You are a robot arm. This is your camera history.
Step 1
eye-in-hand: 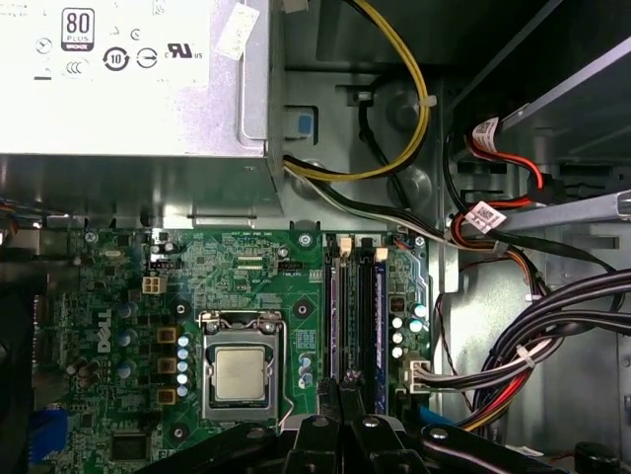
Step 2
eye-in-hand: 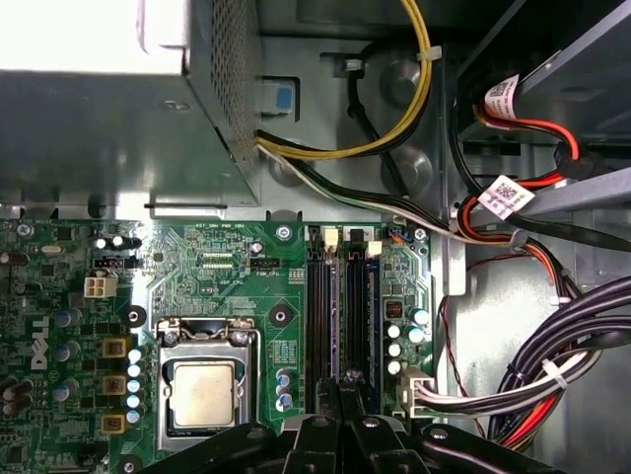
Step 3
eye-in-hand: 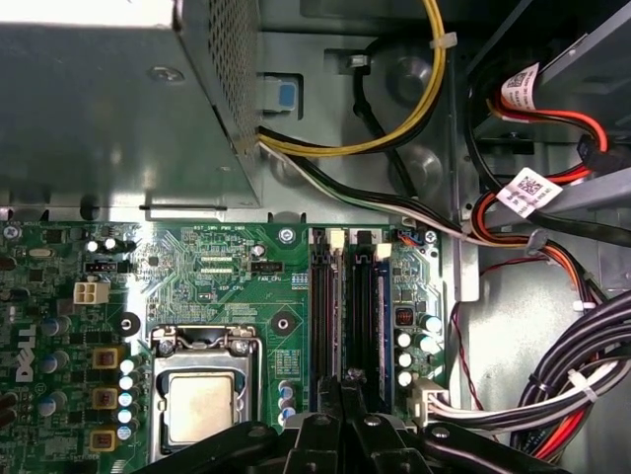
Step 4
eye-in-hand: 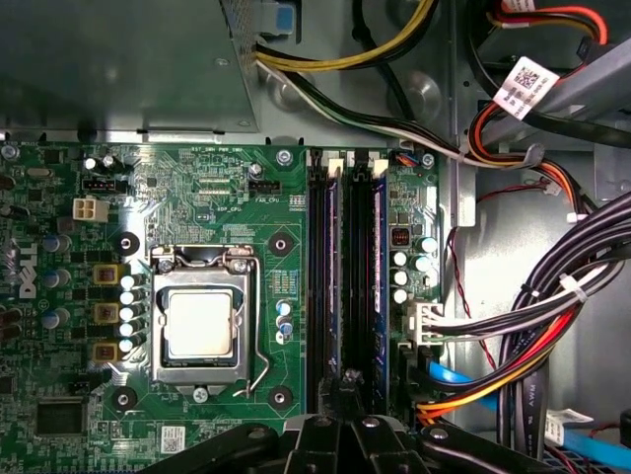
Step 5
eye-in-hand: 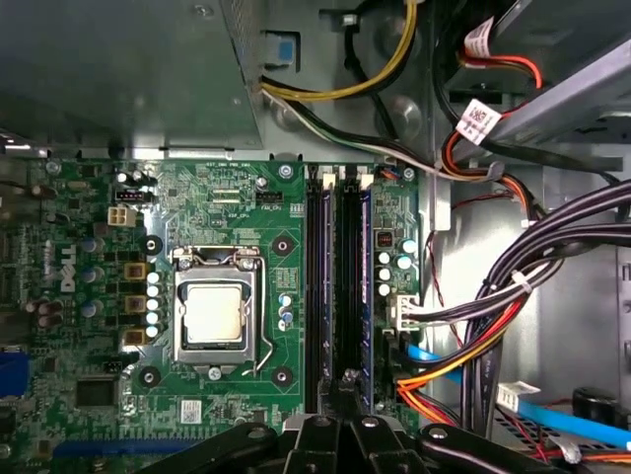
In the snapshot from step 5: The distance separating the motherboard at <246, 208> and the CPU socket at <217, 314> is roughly 6.3 centimeters.
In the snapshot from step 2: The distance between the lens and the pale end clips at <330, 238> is 19.5 centimeters.
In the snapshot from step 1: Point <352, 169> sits 26.1 centimeters from the camera.
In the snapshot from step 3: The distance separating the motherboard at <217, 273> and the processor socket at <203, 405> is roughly 6.2 centimeters.
